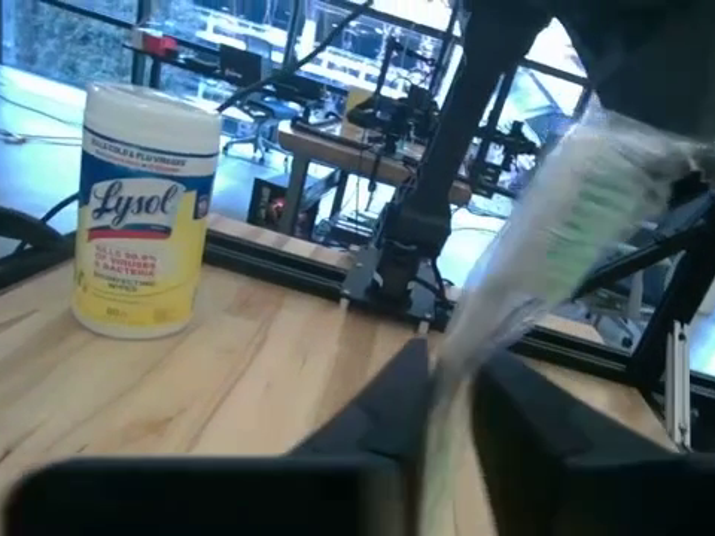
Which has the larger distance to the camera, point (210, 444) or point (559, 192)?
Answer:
Point (210, 444)
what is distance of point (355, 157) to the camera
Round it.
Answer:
182 cm
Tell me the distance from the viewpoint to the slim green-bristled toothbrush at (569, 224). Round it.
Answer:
7 cm
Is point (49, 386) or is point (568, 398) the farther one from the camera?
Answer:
Point (49, 386)
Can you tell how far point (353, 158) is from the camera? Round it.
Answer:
183 cm
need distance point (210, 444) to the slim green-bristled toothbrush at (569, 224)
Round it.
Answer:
35 cm
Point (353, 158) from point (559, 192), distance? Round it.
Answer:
180 cm
